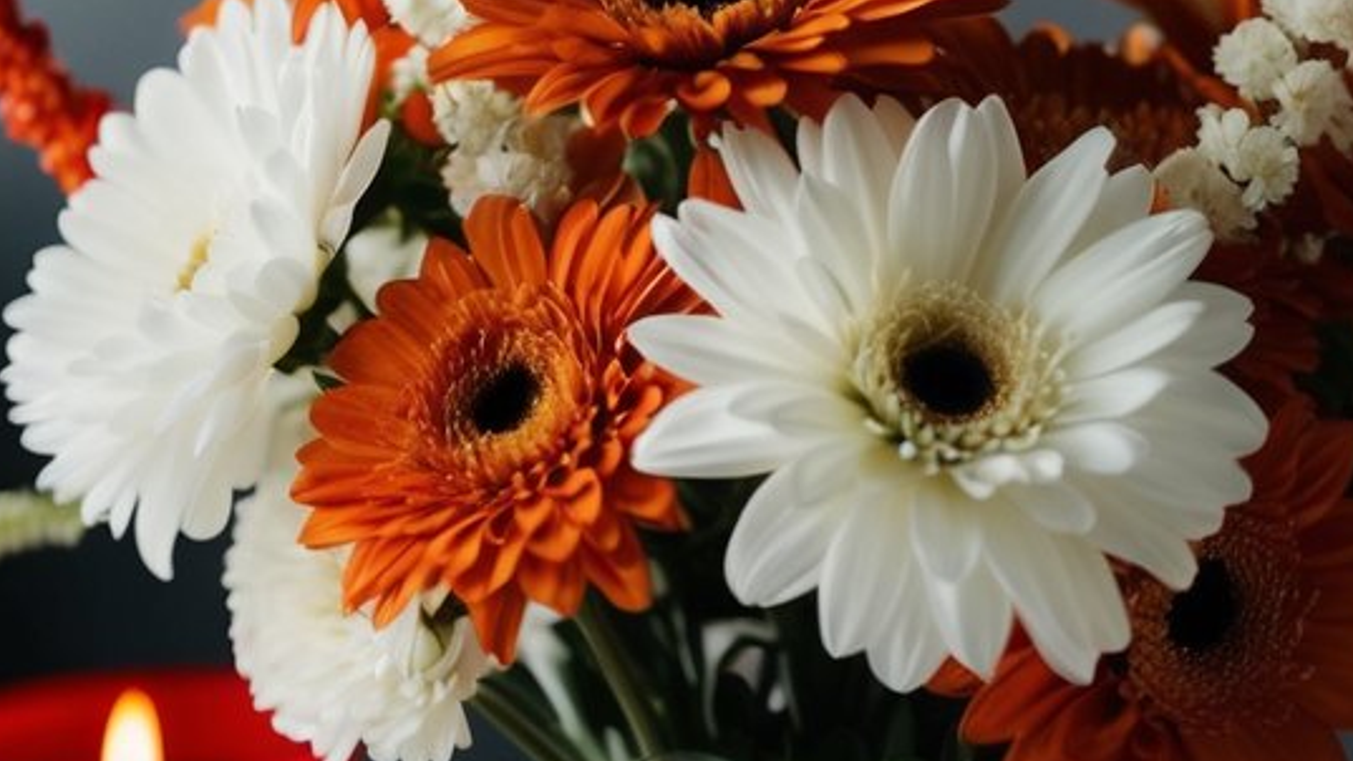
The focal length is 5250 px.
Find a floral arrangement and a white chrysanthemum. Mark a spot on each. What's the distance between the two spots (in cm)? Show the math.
Floral arrangement: at (870, 293), depth ≈ 82.2 cm
White chrysanthemum: at (951, 384), depth ≈ 82.0 cm
Offset in the image plane ≈ 1.9 cm
Depth offset = 82.2 - 82.0 = 0.2 cm
Total distance = sqrt(offset in the image plane^2 + depth offset^2) = sqrt(1.9^2 + 0.2^2) = 1.9 cm
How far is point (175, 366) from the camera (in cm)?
85.0
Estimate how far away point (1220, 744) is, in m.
0.834
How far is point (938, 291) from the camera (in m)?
0.824
